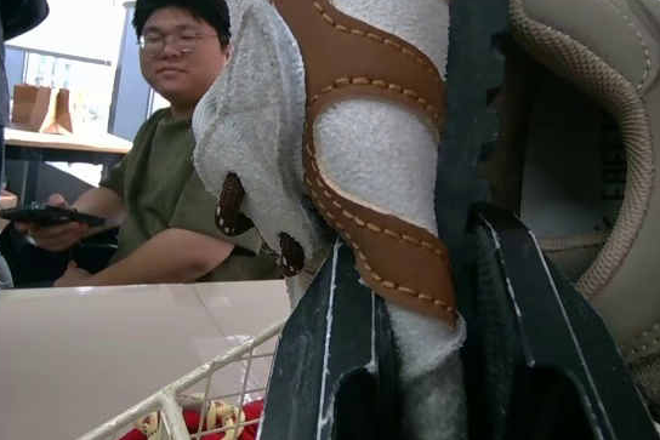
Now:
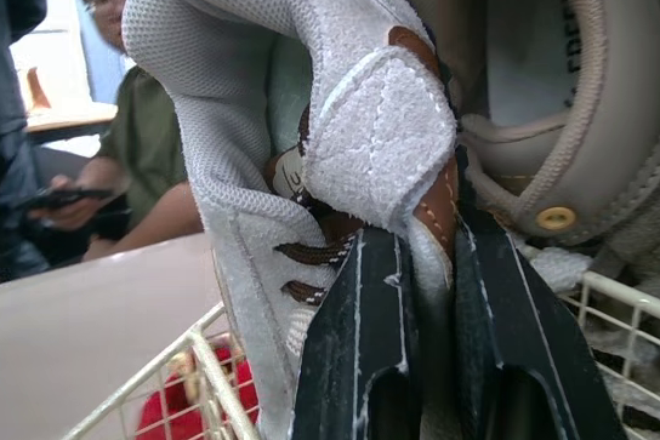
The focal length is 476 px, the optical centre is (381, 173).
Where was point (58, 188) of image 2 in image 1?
[54, 206]
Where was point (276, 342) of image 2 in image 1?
hidden
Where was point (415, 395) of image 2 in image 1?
on the gripper
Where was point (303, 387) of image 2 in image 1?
on the gripper
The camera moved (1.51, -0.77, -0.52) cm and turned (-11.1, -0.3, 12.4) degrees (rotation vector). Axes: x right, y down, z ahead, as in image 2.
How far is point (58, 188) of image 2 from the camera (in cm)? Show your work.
In image 1: (54, 206)
Lens distortion: small
Corrected for the turn = (54, 206) rotated by (11.1, 0.3, -12.4) degrees = (65, 183)
Parallax in x = 65 - 58 = 7 px, too small to triangulate
Estimated depth ~ 86.3 cm
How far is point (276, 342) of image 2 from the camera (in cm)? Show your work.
In image 1: hidden, so can't triangulate
Estimated depth ~ 10.9 cm
